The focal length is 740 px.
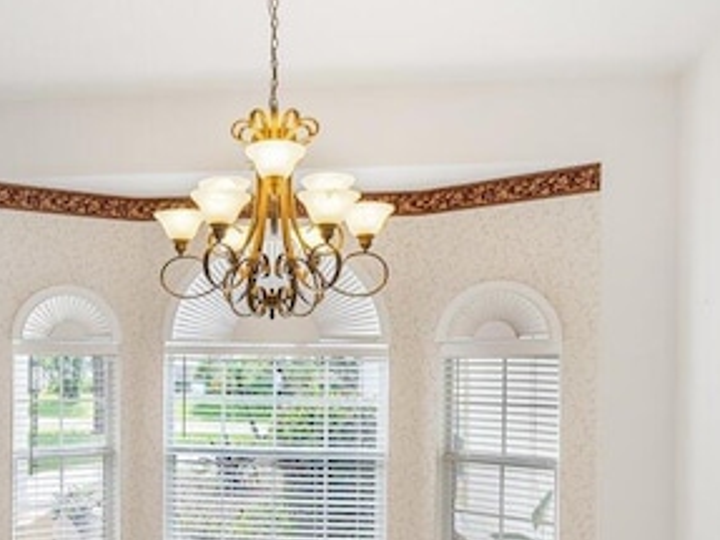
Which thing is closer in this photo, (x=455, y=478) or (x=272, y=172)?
(x=272, y=172)

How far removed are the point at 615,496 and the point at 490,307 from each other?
115 cm

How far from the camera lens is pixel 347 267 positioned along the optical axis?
4591mm

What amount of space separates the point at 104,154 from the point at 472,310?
221cm

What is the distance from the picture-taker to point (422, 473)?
4399 millimetres

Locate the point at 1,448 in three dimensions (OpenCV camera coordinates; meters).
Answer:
(-1.96, 0.97, 3.70)

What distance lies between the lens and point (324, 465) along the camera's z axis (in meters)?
4.42

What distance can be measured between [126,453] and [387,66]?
8.37 ft

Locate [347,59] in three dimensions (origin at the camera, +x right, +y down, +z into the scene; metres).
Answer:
(-0.10, -1.01, 3.87)

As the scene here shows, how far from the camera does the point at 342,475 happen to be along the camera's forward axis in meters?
4.42

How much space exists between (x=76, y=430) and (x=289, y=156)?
2522 mm

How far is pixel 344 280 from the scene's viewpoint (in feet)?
15.1

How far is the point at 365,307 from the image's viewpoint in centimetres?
451

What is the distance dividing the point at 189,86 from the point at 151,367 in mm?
1610

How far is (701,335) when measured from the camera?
12.6 ft

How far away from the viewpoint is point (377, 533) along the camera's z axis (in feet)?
14.4

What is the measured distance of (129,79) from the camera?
3.84 metres

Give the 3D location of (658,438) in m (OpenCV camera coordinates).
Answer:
(1.42, 0.86, 4.00)

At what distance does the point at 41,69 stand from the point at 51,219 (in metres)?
0.81

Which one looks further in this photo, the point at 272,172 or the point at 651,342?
the point at 651,342
